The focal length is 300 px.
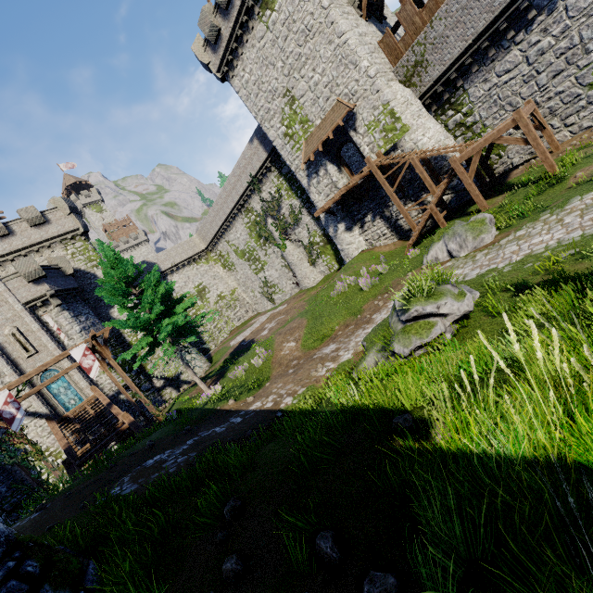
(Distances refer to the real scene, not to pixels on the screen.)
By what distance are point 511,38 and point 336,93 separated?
32.4ft

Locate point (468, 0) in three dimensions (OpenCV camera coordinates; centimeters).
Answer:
(887, -1527, 1530)

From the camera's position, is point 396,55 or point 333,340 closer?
point 333,340

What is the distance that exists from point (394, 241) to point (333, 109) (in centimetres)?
1056

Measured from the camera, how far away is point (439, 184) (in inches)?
707

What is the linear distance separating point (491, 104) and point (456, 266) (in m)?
12.5

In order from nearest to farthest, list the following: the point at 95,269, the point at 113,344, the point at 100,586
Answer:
the point at 100,586, the point at 113,344, the point at 95,269

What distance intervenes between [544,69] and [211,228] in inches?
1467

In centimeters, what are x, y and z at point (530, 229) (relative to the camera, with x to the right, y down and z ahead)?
(828, -238, 1049)

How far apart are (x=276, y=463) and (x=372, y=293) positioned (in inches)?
495

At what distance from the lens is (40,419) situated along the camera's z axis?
22.4 m

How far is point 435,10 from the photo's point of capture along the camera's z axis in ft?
55.7

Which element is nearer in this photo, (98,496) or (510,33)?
(98,496)

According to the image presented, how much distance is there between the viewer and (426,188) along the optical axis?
19.9m

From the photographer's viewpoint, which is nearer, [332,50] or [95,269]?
[332,50]

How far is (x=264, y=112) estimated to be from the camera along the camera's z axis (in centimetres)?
2480

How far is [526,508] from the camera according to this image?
2.15m

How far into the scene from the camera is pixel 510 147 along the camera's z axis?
1806cm

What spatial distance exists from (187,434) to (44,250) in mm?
28485

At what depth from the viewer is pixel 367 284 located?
56.2 feet

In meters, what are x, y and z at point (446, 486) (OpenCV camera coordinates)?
(1.37, 1.75, 2.72)

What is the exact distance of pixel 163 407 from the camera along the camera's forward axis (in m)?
22.0

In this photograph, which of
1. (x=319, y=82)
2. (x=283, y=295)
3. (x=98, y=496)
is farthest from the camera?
(x=283, y=295)
